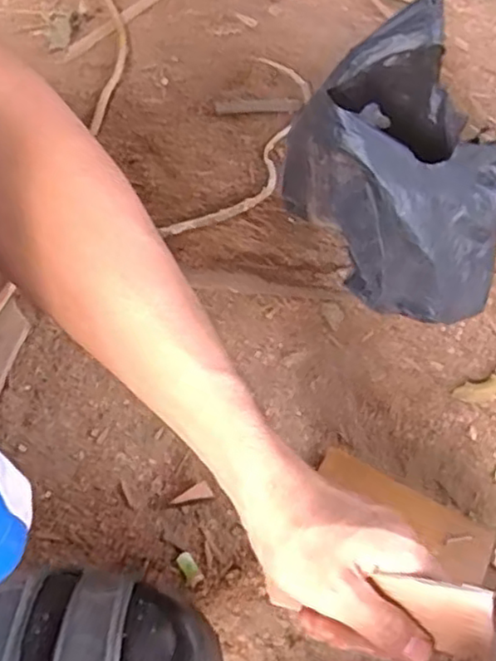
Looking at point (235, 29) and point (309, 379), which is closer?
point (309, 379)

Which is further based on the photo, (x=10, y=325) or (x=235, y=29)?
(x=235, y=29)

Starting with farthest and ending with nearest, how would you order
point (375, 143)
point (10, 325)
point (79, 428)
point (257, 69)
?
point (257, 69) → point (10, 325) → point (79, 428) → point (375, 143)

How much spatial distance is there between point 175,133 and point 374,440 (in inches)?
16.70

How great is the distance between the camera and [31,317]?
1.973 feet

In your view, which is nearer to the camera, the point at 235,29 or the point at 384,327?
the point at 384,327

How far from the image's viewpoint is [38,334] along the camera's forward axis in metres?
0.59

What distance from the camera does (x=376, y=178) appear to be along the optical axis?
472 millimetres

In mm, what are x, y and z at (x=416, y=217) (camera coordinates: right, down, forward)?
(128, -87, 485)

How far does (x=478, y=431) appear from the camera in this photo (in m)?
0.55

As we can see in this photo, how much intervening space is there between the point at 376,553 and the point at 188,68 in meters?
0.68

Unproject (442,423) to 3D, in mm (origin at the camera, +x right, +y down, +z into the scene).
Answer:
(165, 78, 553)

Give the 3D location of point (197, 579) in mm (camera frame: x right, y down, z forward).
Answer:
(-34, 171, 473)

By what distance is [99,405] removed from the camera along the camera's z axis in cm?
55.1

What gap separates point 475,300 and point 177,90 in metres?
0.48

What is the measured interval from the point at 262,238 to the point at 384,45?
251mm

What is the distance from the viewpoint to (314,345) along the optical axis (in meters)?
0.59

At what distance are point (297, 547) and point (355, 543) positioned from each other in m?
0.03

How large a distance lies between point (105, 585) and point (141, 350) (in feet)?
0.53

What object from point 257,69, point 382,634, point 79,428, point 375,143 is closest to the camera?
point 382,634

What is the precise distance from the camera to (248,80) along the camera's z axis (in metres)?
0.83

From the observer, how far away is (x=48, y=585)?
42.1 cm

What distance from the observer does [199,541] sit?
0.50 m
